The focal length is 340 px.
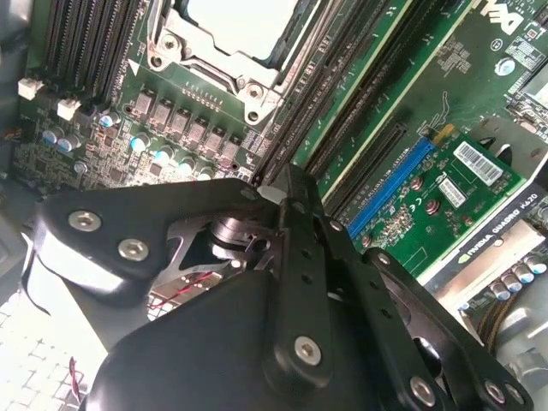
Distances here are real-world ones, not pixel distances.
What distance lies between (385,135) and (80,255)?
0.15m

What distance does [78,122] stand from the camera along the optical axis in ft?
0.60

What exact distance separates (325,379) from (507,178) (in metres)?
0.10

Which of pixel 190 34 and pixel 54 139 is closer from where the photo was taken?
pixel 190 34

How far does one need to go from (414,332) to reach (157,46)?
0.16 meters

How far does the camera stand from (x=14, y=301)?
16.4 cm

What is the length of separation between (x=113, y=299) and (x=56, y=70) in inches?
6.34

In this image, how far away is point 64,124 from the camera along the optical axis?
0.635 feet

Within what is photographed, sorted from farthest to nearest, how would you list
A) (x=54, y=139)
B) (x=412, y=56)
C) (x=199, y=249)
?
1. (x=54, y=139)
2. (x=412, y=56)
3. (x=199, y=249)

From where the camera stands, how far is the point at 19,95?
0.19m

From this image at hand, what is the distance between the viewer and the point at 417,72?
0.14m

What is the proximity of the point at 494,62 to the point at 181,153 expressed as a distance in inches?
6.59

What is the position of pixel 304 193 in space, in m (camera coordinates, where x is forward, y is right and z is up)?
(0.145, 0.013, 0.004)

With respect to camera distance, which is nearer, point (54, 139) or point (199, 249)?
point (199, 249)

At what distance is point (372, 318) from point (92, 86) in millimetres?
180

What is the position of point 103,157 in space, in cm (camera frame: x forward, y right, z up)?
(20.3, -10.2, 2.7)

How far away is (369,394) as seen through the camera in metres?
0.07

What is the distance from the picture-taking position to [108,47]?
0.560 ft

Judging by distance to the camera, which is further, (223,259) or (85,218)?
(223,259)

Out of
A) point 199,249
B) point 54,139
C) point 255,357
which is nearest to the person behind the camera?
point 255,357

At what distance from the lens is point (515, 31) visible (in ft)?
0.50

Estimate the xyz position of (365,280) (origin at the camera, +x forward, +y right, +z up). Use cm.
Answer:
(9.6, 2.6, -2.2)

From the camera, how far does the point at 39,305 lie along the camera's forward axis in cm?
7.8
